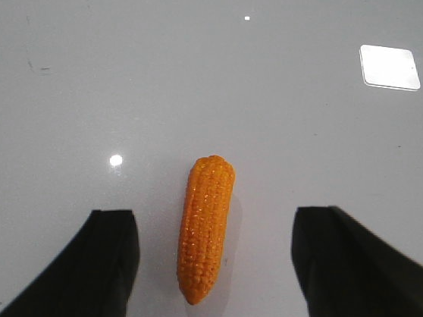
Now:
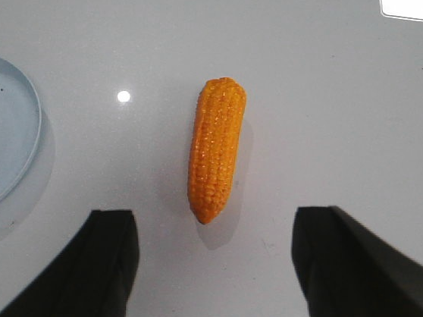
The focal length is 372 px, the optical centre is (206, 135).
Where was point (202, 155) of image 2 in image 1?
[192, 232]
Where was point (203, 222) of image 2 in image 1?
[192, 303]
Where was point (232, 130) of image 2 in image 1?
[221, 208]
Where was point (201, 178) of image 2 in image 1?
[190, 257]
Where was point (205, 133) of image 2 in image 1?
[195, 210]
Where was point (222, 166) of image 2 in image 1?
[211, 244]
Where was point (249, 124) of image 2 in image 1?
[238, 200]
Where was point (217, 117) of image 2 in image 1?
[206, 195]
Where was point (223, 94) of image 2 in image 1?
[212, 172]
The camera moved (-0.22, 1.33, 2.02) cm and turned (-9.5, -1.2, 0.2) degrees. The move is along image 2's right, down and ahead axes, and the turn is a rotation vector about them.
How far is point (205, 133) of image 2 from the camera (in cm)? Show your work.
Match in image 1: (195, 210)
Lens distortion: small
Corrected for the turn = (195, 210) rotated by (9.5, 1.2, -0.2) degrees = (203, 147)
Disparity in y = 147 - 133 = 14 px
Pixels from centre = 147 - 135 = 12 px
Depth = (focal length * move down - pixels from centre * move ahead) / disparity = (372 * 1.33 - 12 * 2.02) / 14 = (494.76 - 24.24) / 14 = 470.52 / 14 = 33.6 cm
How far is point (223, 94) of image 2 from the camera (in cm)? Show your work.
Match in image 1: (212, 172)
Lens distortion: small
Corrected for the turn = (212, 172) rotated by (9.5, 1.2, -0.2) degrees = (220, 110)
Disparity in y = 110 - 94 = 16 px
Pixels from centre = 110 - 135 = -25 px
Depth = (focal length * move down - pixels from centre * move ahead) / disparity = (372 * 1.33 - (-25) * 2.02) / 16 = (494.76 - (-50.5)) / 16 = 545.26 / 16 = 34.1 cm
